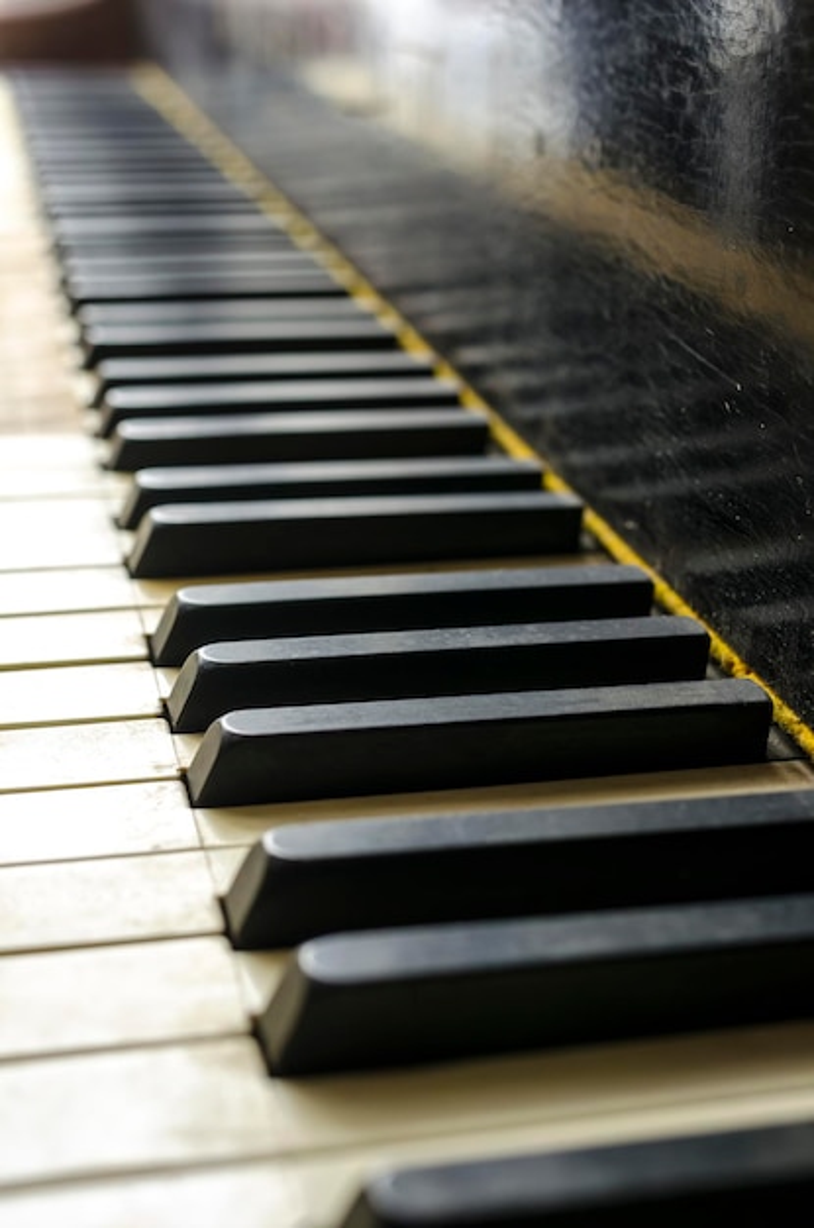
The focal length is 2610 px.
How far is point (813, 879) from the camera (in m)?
0.390
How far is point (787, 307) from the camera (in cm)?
43.1
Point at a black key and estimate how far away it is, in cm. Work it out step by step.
Pixel: (475, 742)
Edges: (193, 762), (769, 715)
Apparent size = √((769 − 193)² + (762 − 715)²) = 578 px
Physical size ≈ 9.3 cm
Distance = focal length × physical size ÷ apparent size = 2610 × 9.3 ÷ 578 = 42.0 cm
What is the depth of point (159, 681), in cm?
45.5
